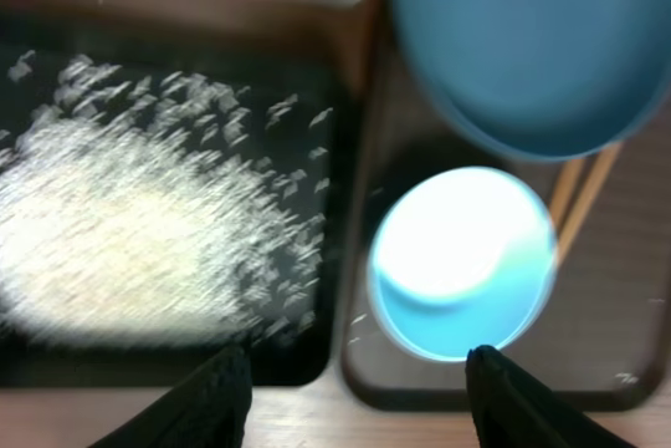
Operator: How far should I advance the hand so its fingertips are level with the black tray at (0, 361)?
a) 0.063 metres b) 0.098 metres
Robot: b)
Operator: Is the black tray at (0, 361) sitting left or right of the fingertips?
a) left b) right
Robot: a)
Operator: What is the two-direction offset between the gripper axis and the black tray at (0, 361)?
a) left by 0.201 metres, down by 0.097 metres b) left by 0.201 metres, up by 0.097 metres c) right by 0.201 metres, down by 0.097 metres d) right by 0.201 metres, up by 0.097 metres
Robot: a)
